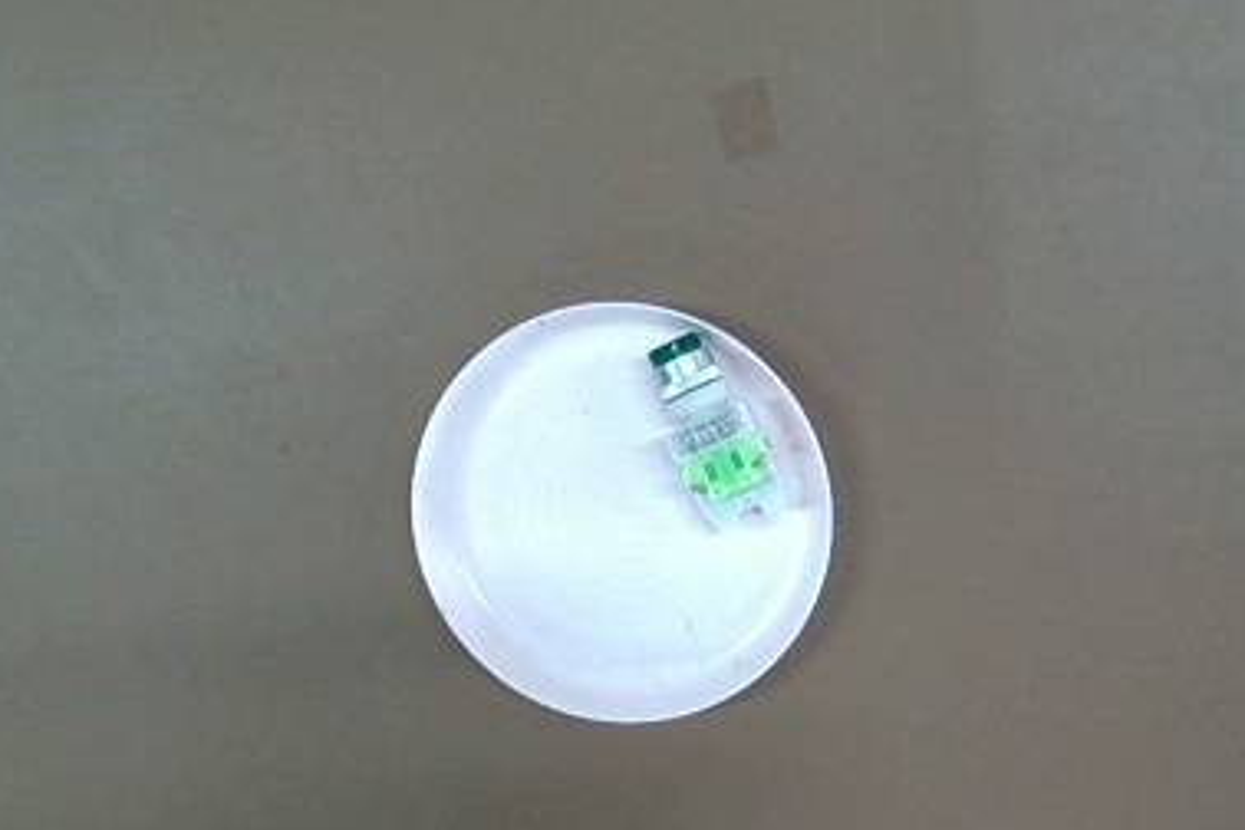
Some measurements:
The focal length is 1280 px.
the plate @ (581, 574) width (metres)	0.186
